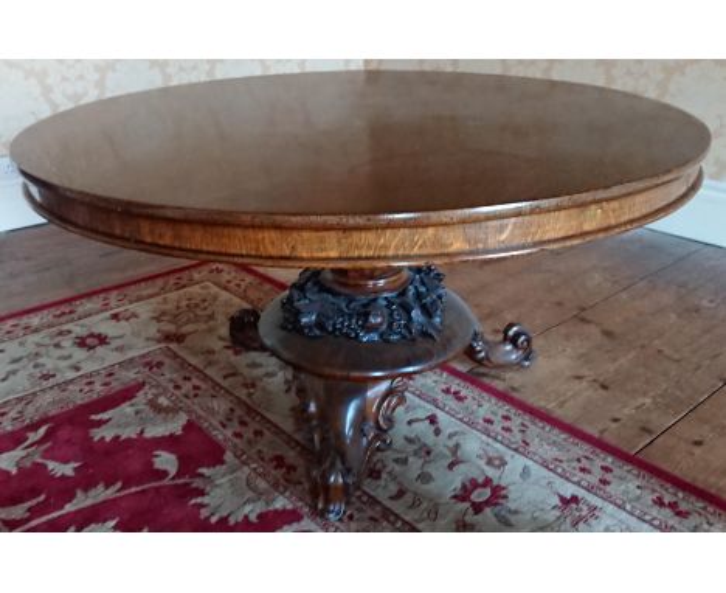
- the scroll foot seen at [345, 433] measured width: 0.19 metres
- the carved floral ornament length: 0.36 metres
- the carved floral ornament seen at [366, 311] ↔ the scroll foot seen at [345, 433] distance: 0.27 metres
